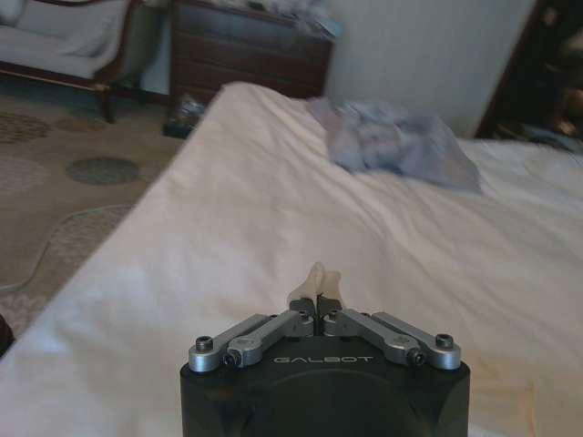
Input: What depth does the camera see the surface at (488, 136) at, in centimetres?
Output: ~326.8 cm
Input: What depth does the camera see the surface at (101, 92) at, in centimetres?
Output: ~239.4 cm
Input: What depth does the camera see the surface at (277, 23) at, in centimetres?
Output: ~247.0 cm
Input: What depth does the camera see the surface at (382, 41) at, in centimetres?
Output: ~299.9 cm
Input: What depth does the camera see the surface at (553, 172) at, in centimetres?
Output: ~114.3 cm
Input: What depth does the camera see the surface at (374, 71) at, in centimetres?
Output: ~311.3 cm
